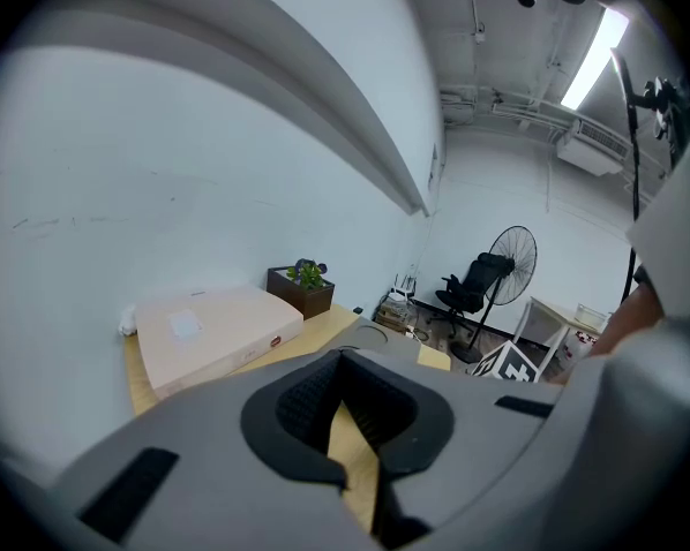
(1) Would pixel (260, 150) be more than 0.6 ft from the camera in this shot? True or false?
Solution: True.
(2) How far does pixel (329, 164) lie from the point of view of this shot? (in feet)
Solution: 2.1 ft.
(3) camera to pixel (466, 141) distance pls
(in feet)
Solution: 6.6 ft.
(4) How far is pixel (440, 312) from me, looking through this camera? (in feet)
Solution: 8.4 ft.
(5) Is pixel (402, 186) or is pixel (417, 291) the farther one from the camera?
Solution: Pixel (417, 291).
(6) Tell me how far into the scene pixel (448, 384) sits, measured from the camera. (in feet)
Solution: 0.2 ft.
